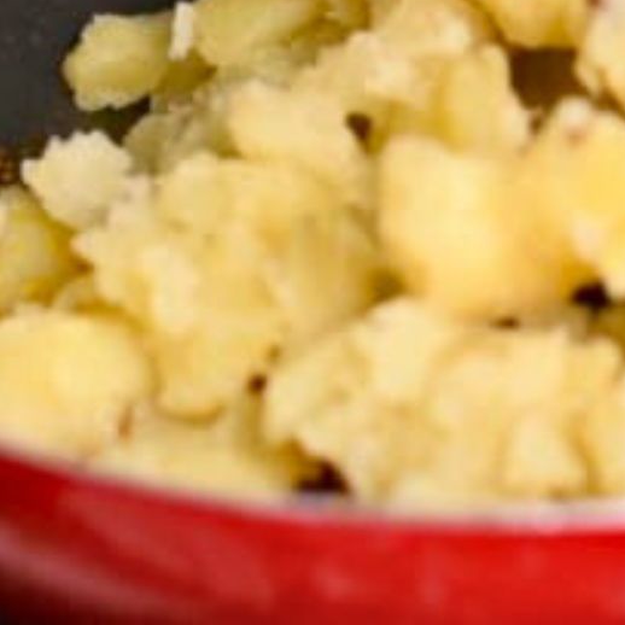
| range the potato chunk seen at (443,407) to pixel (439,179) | 3.6 centimeters |
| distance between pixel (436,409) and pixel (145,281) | 5.6 centimeters |
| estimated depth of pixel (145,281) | 63.7 centimeters |
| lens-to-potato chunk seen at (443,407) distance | 61.0 centimeters |
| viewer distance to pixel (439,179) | 61.9 centimeters |
